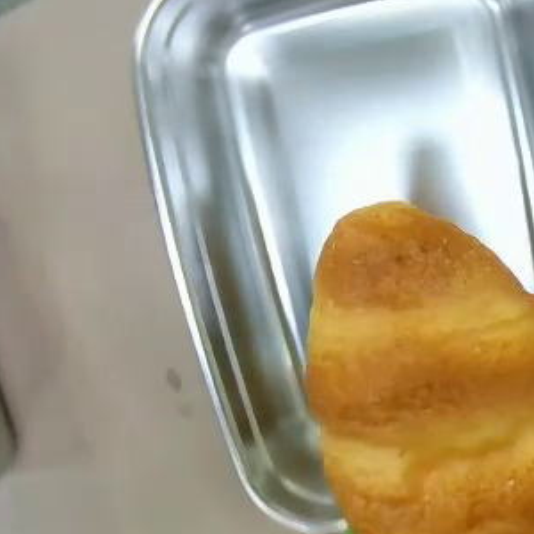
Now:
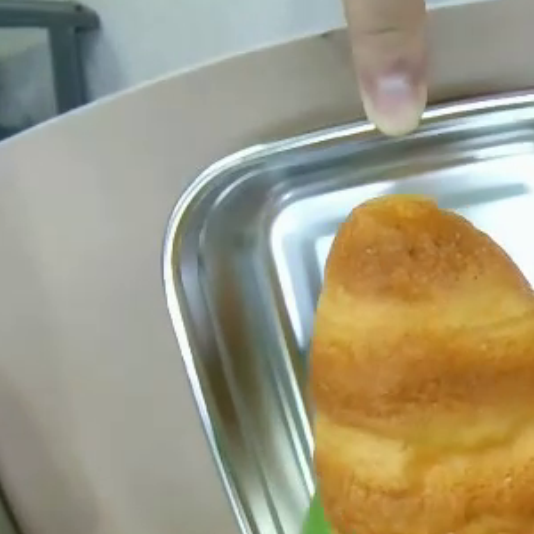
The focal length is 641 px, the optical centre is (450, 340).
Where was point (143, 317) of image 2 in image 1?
[118, 145]
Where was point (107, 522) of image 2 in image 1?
[72, 350]
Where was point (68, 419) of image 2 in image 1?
[46, 247]
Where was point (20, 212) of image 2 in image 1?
[22, 65]
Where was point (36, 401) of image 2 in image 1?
[19, 233]
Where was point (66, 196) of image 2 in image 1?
[62, 47]
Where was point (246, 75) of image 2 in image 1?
out of view
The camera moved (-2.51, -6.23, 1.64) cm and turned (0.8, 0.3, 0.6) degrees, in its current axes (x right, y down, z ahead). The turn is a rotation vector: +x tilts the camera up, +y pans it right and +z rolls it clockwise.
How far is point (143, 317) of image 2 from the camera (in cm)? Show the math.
Same point in image 1: (118, 145)
Lens distortion: too large to triangulate
Depth ≈ 20.0 cm
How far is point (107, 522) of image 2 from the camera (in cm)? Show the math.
Same point in image 1: (72, 350)
Lens distortion: too large to triangulate
Depth ≈ 22.2 cm
